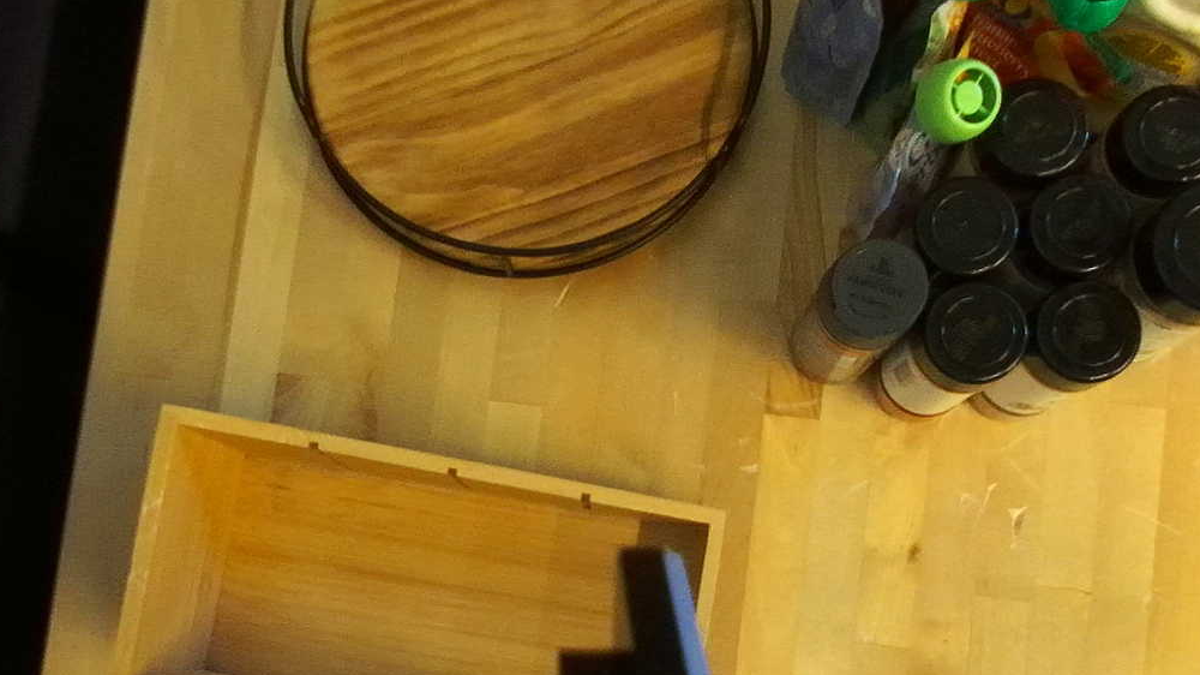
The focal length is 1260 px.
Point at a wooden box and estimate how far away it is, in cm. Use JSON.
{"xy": [372, 579], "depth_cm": 63.9}
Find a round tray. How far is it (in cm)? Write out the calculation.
Location: (525, 7)
Edge pixels: (285, 55), (766, 55)
Size in the image = 766 - 285 = 481 px
Real size ≈ 24.9 cm
Depth = focal length * real size / size in the image = 1260 * 24.9 / 481 = 65.2 cm
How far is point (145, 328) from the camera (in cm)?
66.8
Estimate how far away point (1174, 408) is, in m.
0.63
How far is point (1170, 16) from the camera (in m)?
0.51
